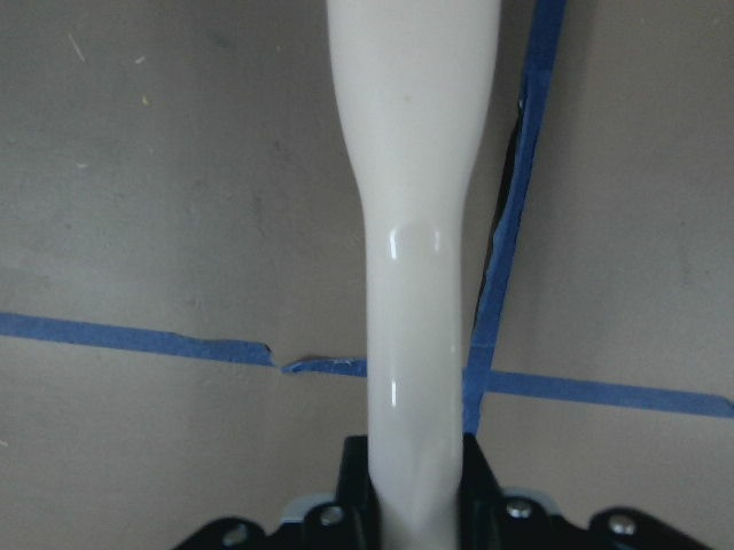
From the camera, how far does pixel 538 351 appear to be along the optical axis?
21.0 cm

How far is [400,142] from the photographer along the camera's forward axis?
0.127 meters

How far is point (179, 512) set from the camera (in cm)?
23.7

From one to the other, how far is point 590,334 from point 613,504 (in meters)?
0.084

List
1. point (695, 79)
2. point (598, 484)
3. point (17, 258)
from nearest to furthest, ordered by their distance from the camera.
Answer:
1. point (695, 79)
2. point (17, 258)
3. point (598, 484)

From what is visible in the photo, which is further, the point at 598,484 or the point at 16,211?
the point at 598,484

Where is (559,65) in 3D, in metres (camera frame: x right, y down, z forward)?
(0.064, -0.070, 0.177)

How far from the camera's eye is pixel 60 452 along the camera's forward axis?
0.228 m

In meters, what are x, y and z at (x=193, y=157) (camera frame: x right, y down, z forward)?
(-0.062, -0.042, 0.189)

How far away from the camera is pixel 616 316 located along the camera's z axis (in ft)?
0.674

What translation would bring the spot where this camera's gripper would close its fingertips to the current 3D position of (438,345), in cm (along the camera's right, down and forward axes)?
(0.5, -4.1, -3.0)

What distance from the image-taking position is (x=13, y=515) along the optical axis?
239 millimetres

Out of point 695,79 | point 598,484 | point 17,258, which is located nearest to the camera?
point 695,79

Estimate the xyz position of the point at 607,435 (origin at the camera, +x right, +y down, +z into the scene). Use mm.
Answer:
(100, 66, 222)

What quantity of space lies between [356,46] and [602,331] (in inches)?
5.72

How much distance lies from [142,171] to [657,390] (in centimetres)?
21.6

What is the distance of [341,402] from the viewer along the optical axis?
21.9 cm

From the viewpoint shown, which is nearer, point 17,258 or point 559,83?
point 559,83

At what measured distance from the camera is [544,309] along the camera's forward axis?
0.205 meters

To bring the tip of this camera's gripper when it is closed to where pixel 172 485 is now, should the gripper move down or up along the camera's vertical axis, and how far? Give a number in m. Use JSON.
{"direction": "down", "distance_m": 0.033}

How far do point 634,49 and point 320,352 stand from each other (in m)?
0.155

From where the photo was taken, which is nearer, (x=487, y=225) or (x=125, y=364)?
(x=487, y=225)

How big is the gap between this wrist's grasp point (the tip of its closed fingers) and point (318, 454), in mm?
76

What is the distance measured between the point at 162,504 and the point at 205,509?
19 mm

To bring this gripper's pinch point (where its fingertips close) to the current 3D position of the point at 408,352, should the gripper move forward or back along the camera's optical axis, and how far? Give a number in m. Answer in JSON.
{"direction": "back", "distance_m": 0.032}

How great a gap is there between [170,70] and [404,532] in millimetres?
161

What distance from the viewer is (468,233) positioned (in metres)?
0.195
